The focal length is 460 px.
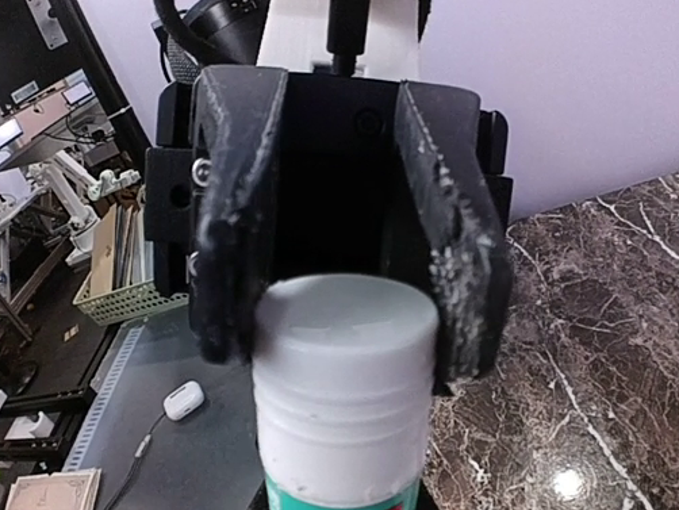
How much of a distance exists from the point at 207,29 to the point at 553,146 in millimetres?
614

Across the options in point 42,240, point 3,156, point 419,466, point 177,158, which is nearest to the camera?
point 419,466

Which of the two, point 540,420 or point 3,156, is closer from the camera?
point 540,420

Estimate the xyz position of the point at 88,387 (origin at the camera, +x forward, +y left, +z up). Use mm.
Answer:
(692, 429, -226)

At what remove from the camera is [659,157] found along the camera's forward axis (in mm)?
642

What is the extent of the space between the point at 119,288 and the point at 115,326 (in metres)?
0.094

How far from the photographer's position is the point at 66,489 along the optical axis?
0.510 metres

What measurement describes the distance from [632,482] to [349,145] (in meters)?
0.381

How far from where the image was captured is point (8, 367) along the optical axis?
8.811ft

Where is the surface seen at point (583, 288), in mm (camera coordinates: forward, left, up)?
(505, -293, -40)

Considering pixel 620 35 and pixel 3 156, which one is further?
pixel 3 156

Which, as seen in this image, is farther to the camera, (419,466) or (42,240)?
(42,240)

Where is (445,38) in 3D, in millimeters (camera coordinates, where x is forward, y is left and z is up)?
(573, -144, 294)

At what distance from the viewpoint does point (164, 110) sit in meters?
0.122

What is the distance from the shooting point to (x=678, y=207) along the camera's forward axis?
540 millimetres

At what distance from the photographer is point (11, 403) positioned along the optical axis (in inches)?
28.48

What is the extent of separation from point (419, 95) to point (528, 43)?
594mm

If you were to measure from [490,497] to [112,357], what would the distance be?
688 millimetres

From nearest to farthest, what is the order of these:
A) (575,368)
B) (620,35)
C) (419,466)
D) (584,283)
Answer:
1. (419,466)
2. (575,368)
3. (584,283)
4. (620,35)

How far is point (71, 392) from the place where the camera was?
680 mm

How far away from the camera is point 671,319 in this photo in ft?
1.352

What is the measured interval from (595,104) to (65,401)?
38.57 inches

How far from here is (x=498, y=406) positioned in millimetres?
429
